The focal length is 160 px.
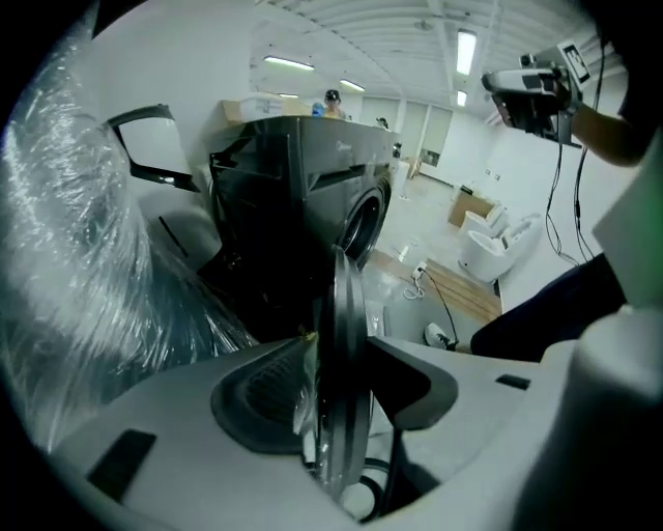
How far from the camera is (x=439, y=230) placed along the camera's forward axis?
2.177 meters

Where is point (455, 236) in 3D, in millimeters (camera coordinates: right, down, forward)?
(1919, -410, 2101)

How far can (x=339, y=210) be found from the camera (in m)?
0.356

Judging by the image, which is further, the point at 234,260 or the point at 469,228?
the point at 469,228

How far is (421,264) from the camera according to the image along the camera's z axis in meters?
1.135

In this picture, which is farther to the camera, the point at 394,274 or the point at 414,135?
the point at 414,135

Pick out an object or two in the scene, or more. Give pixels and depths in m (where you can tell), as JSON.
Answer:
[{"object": "round glass washing machine door", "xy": [344, 296]}, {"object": "black front-loading washing machine", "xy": [295, 193], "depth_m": 0.251}]

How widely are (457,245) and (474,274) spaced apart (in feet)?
2.129

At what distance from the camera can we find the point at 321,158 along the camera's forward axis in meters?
0.243

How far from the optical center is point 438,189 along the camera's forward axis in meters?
3.919

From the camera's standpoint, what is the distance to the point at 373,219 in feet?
2.314

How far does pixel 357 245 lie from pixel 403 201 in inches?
102.56

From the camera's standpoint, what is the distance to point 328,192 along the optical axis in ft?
0.975

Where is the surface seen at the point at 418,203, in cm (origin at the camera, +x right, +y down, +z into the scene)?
(170.0, -119.9, 284.4)

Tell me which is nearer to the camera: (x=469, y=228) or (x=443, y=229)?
(x=469, y=228)

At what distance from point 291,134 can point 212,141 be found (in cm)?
31.6

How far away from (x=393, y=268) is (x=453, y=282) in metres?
0.698

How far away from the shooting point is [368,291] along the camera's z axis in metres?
0.974
